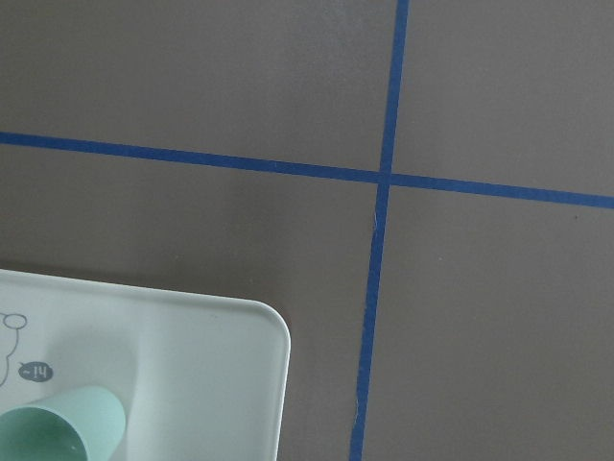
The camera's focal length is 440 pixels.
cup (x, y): x=62, y=432
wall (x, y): not found
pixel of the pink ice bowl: not in frame
